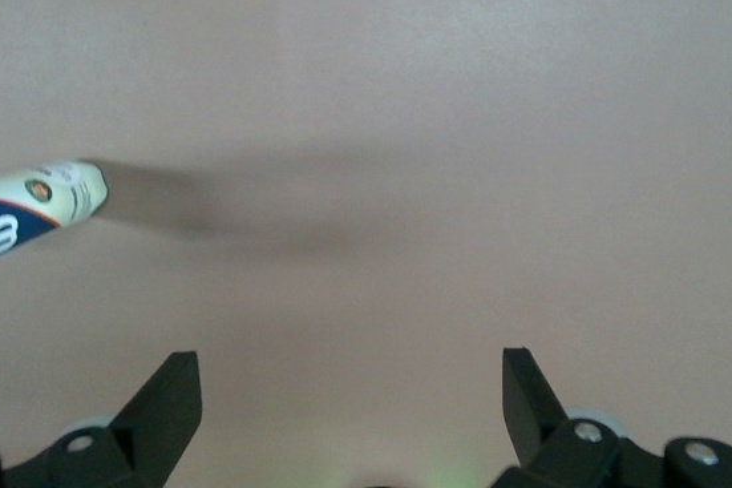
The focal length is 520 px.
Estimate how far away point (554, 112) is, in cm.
59.9
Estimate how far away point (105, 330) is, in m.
0.664
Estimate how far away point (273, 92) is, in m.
0.603
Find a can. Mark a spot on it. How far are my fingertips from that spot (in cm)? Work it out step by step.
Where the fingertips would meet: at (351, 358), depth ~ 16.4 cm
Can: at (8, 209), depth ~ 46.8 cm
Ahead = object depth - fingertip depth = 46.8 - 16.4 = 30.4 cm
Right of the fingertips ~ -33.6 cm
Down from the fingertips ~ -2.4 cm
Distance = sqrt(ahead**2 + right**2 + down**2) = sqrt(30.4**2 + (-33.6)**2 + (-2.4)**2) = 45.4 cm
